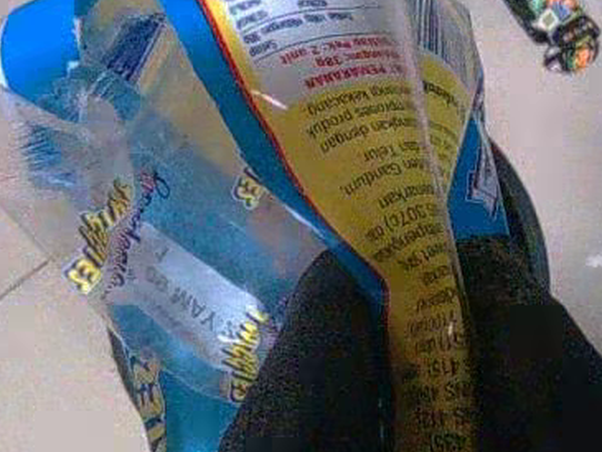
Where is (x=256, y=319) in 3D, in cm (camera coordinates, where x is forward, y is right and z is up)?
(12.5, -0.8, -1.7)

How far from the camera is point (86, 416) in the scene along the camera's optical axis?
0.656m

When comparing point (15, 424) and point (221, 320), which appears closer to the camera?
point (221, 320)

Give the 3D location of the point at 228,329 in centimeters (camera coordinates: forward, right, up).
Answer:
(13.0, -1.4, -2.0)

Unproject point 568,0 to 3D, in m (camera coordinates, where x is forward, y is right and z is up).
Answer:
(0.612, 0.251, 0.212)

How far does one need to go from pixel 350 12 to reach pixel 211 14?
0.021 m

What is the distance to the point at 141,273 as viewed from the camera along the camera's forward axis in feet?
0.468

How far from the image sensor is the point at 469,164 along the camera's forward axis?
0.111m

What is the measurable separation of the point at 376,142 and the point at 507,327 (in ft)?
0.097

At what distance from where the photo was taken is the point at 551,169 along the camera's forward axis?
62.0 centimetres

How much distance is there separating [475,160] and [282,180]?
0.042 m

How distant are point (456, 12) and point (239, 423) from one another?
10.0 cm

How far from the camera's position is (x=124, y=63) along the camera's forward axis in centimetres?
13.3

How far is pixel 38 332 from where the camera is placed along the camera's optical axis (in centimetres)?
67.1

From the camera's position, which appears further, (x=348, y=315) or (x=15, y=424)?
(x=15, y=424)

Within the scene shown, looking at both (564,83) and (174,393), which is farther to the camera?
(564,83)

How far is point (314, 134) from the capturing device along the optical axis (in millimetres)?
87

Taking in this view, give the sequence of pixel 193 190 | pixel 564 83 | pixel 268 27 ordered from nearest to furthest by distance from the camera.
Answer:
1. pixel 268 27
2. pixel 193 190
3. pixel 564 83

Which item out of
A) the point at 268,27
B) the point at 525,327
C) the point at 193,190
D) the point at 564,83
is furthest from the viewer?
the point at 564,83

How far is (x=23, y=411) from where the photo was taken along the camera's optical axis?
665mm

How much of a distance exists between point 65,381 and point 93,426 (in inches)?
1.99

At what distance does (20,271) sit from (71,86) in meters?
0.584

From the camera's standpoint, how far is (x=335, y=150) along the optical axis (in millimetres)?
86
